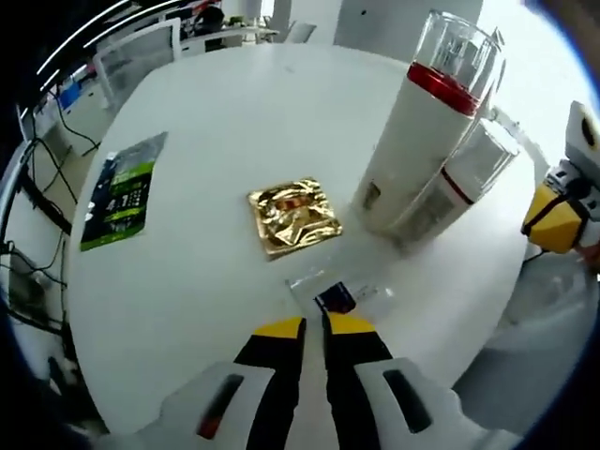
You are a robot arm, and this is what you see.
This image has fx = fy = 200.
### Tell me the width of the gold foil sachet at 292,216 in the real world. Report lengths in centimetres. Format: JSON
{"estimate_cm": 6.4}

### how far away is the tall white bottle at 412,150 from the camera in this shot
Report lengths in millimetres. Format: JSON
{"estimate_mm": 92}

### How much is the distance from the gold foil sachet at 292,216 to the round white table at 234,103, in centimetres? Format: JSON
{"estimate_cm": 22.7}

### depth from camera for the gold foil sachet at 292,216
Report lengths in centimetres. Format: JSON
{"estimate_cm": 16.0}

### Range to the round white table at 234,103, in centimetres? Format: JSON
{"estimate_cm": 25.4}

